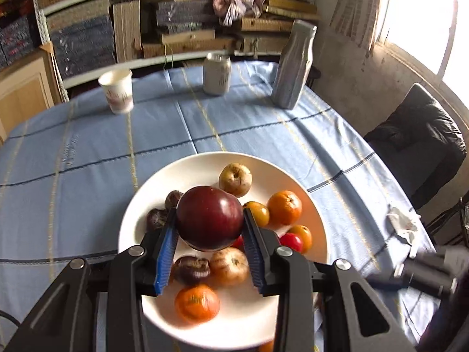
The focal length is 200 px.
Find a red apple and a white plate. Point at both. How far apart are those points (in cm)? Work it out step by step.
Red apple: at (209, 216), depth ≈ 9.7 cm
White plate: at (134, 229), depth ≈ 21.8 cm
Gap in the image plane ≈ 10.3 cm
Depth gap = 21.8 − 9.7 = 12.1 cm
Distance = √(gap in the image plane² + depth gap²) = √(10.3² + 12.1²) = 15.9 cm
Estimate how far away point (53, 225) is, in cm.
23.1
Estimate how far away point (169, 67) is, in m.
1.18
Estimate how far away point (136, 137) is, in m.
0.36
